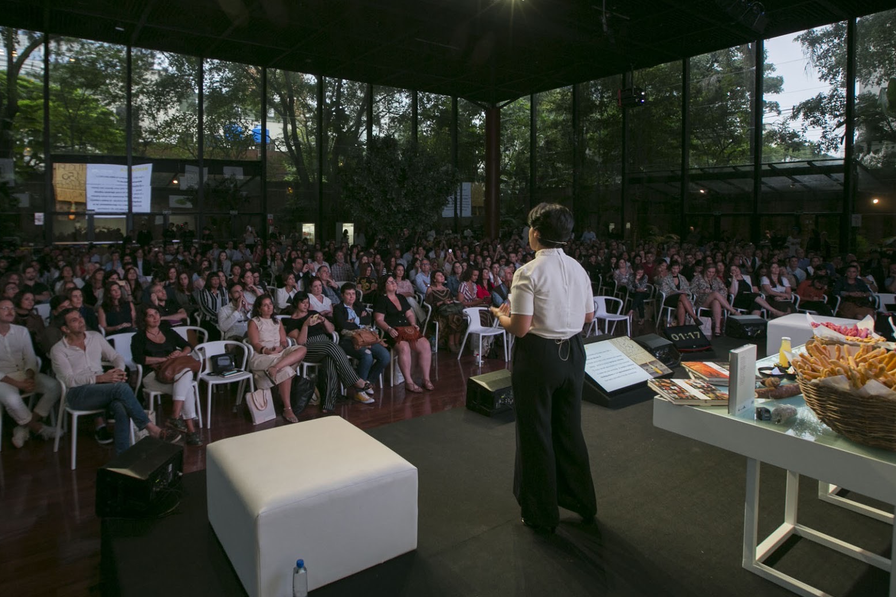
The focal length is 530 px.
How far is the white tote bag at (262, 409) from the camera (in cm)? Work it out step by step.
Edges: (256, 389), (264, 423)
True size ≈ 29.1 cm
Size in pixels = √((264 − 256)² + (423 − 389)²) = 35 px
Depth = focal length × true size / size in pixels = 530 × 29.1 / 35 = 440.7 cm
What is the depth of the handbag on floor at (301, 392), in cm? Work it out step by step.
Edges: (305, 376), (297, 414)
True size ≈ 32.7 cm
Size in pixels = √((305 − 297)² + (414 − 376)²) = 39 px
Depth = focal length × true size / size in pixels = 530 × 32.7 / 39 = 444.4 cm
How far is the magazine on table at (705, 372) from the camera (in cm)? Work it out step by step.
Edges: (681, 363), (729, 378)
True size ≈ 23.4 cm
Size in pixels = √((729 − 681)² + (378 − 363)²) = 50 px
Depth = focal length × true size / size in pixels = 530 × 23.4 / 50 = 248.0 cm
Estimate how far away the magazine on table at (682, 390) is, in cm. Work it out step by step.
Edges: (653, 390), (727, 394)
True size ≈ 30.4 cm
Size in pixels = √((727 − 653)² + (394 − 390)²) = 74 px
Depth = focal length × true size / size in pixels = 530 × 30.4 / 74 = 217.7 cm
